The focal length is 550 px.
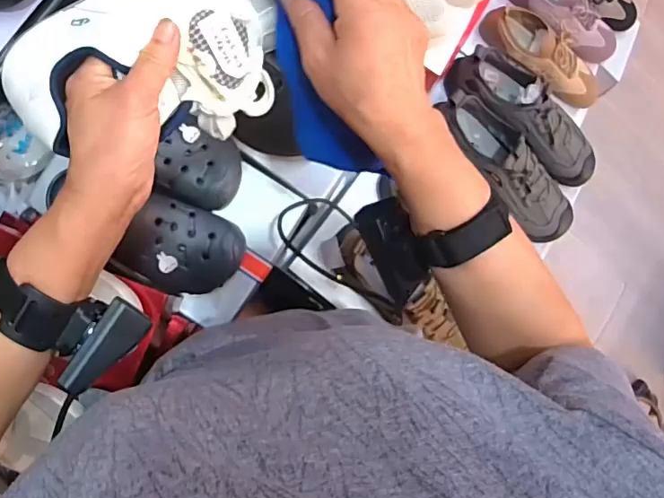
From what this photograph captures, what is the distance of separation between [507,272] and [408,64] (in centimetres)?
14.6

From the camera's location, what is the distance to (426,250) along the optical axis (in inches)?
14.16

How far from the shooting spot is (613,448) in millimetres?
207

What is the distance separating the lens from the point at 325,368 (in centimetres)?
25.9

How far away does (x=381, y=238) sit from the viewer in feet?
1.258

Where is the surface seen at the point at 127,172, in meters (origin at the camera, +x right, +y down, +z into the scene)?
(-0.112, -0.042, 0.287)

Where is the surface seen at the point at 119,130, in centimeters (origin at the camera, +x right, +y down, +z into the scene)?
(-11.4, -6.5, 27.8)

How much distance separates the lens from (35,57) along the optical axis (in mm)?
290

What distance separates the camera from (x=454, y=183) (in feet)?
1.106

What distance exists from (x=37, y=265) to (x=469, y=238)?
0.856ft

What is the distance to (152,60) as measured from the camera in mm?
293

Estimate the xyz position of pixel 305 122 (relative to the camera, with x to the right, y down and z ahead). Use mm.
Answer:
(-17, -89, 387)

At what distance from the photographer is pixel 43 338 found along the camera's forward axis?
0.292 m

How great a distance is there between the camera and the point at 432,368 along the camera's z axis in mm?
254
